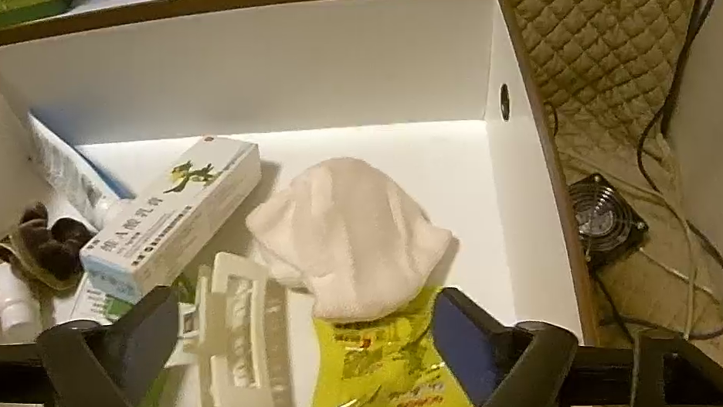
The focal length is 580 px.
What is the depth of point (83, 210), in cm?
36.2
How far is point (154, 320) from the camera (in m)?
0.114
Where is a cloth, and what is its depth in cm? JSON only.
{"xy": [354, 236], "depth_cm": 28.4}
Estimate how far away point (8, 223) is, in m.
0.374
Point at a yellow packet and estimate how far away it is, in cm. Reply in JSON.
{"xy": [385, 391], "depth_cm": 24.6}
